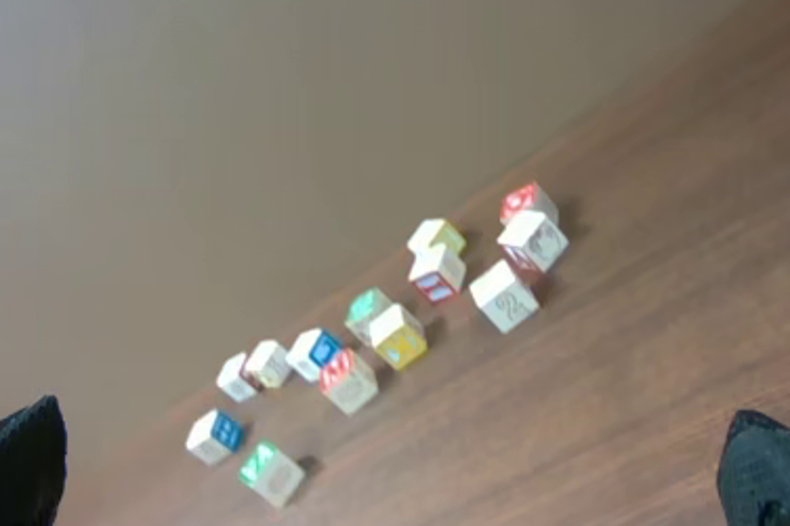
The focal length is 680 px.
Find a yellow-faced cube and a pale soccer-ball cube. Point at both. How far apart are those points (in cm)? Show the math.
Yellow-faced cube: pixel (396, 329), depth ≈ 49.0 cm
Pale soccer-ball cube: pixel (505, 299), depth ≈ 43.7 cm
Offset across the image ≈ 7.6 cm
Depth offset = 49.0 - 43.7 = 5.3 cm
Distance = √(offset across the image² + depth offset²) = √(7.6² + 5.3²) = 9.3 cm
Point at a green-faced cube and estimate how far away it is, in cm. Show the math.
Position in the image: (269, 474)
Edges: (249, 457), (294, 492)
Apparent size = √((294 - 249)² + (492 - 457)²) = 57 px
True size ≈ 4.0 cm
Distance from the camera = focal length × true size / apparent size = 680 × 4.0 / 57 = 47.7 cm
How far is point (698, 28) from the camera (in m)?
0.57
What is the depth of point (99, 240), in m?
0.69
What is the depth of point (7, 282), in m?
0.71
